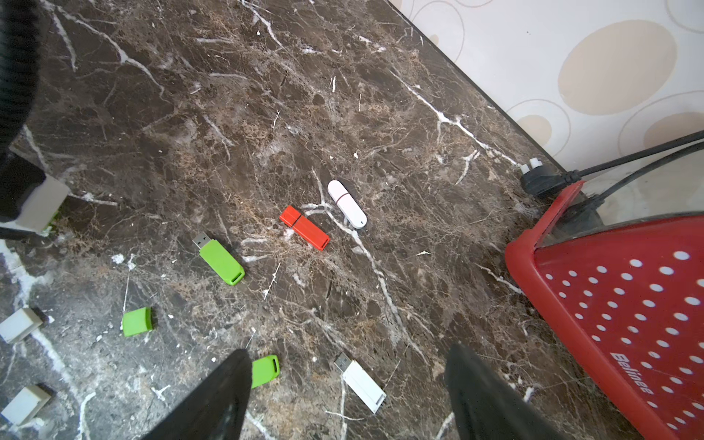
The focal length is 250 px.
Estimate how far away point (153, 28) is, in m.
0.297
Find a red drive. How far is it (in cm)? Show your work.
Position in the image: (292, 217)
Edge pixels: (284, 211), (326, 245)
Size in pixels = √((326 − 284)² + (245 − 211)²) = 54 px
Real size ≈ 5.5 cm
Distance from the camera = focal length × real size ÷ size in pixels = 250 × 5.5 ÷ 54 = 25.5 cm
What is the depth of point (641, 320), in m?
0.206
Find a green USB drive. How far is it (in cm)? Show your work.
Position in the image: (216, 255)
Edge pixels: (196, 236), (240, 280)
Size in pixels = √((240 − 196)² + (280 − 236)²) = 62 px
Real size ≈ 5.9 cm
Distance from the camera = focal length × real size ÷ size in pixels = 250 × 5.9 ÷ 62 = 23.8 cm
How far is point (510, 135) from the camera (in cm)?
37.6
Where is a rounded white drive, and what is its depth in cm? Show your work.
Position in the image: (338, 193)
Edge pixels: (330, 181), (363, 226)
Size in pixels = √((363 − 330)² + (226 − 181)²) = 56 px
Real size ≈ 6.0 cm
Distance from the camera = focal length × real size ÷ size in pixels = 250 × 6.0 ÷ 56 = 26.8 cm
